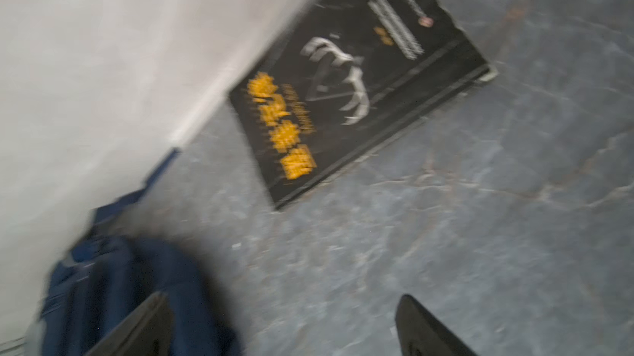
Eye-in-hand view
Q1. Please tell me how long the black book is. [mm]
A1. 205mm

